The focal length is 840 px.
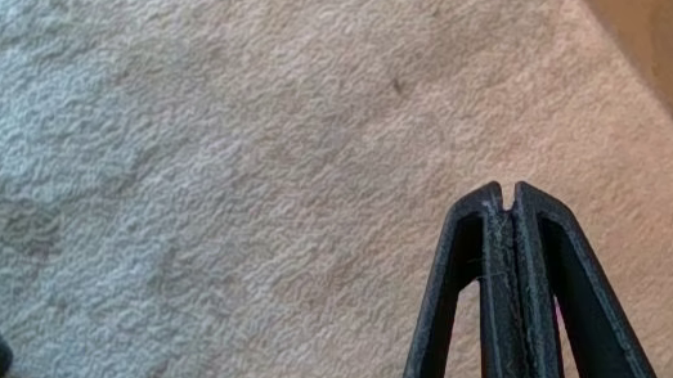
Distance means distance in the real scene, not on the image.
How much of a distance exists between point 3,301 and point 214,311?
17.9 cm

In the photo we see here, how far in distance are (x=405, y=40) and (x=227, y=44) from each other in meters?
0.16

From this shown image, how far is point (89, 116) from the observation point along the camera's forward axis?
773 mm

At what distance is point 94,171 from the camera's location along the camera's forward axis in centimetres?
75.8

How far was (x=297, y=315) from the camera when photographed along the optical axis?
2.309ft

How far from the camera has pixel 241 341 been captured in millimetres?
703

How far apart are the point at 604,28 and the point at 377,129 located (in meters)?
0.22

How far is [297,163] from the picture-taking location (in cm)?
74.0

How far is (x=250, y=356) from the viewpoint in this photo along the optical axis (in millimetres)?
699

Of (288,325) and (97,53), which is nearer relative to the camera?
(288,325)

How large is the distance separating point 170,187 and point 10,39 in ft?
0.67

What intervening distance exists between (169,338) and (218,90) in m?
0.22

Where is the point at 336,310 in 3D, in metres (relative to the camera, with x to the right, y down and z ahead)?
(0.001, 0.103, 0.701)

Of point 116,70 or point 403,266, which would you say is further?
point 116,70

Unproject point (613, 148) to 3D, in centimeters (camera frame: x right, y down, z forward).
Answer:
(24.0, -3.5, 71.5)

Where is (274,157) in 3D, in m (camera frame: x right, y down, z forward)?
(-0.052, -0.025, 0.743)

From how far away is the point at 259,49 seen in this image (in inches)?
30.43

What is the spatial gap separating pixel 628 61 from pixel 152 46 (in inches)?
16.67

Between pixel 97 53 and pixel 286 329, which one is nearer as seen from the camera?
pixel 286 329

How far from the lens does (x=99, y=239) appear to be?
0.74 m

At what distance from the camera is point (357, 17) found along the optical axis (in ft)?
2.53
